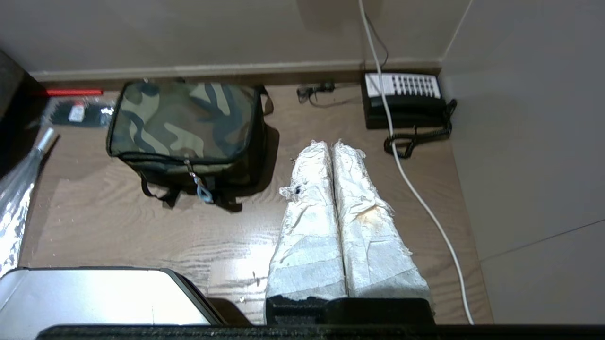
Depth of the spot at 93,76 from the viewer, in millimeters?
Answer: Relative to the camera, the spot at 93,76 sits at a depth of 866mm.
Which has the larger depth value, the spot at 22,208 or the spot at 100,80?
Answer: Ranking the spot at 22,208 and the spot at 100,80 by depth, the farther comes out as the spot at 100,80.
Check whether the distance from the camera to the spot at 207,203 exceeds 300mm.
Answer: Yes
